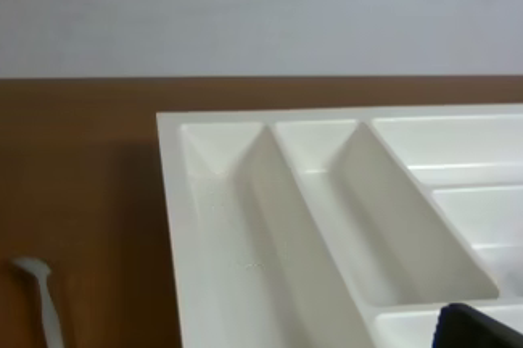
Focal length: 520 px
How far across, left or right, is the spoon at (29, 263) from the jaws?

10.7 centimetres left

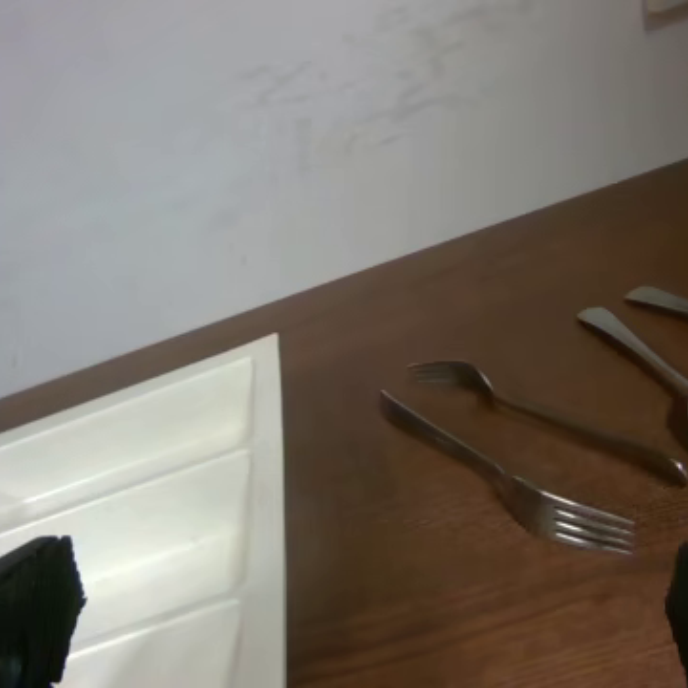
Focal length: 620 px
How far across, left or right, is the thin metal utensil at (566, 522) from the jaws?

9.3 centimetres right

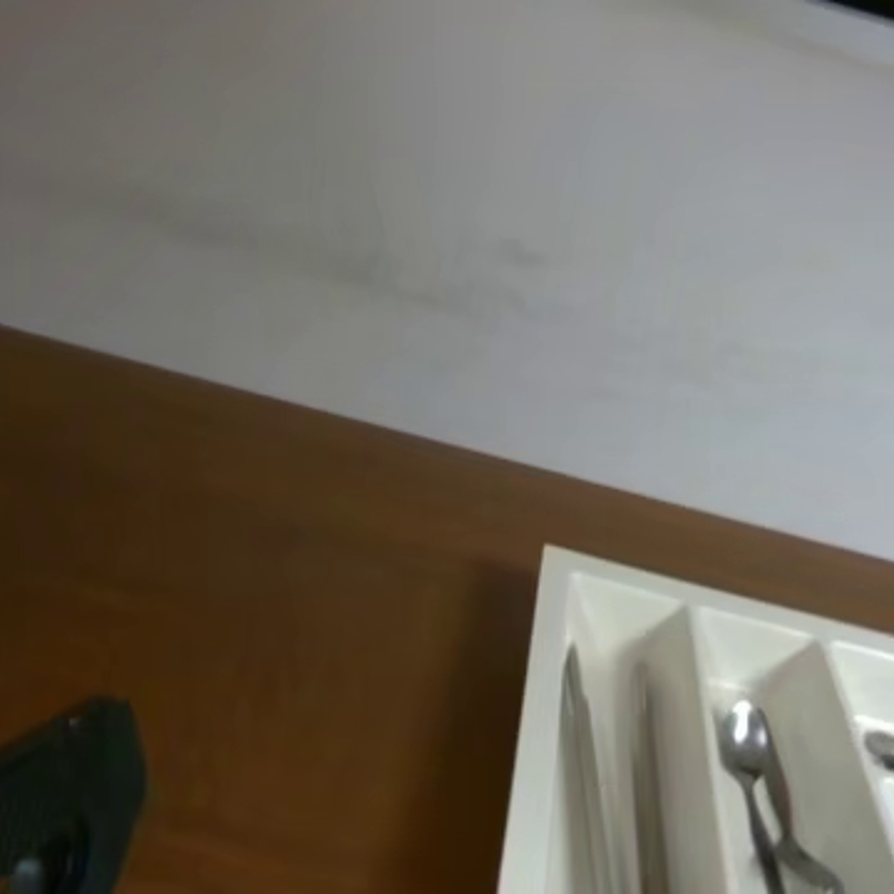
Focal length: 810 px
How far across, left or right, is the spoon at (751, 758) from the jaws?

12.0 centimetres right

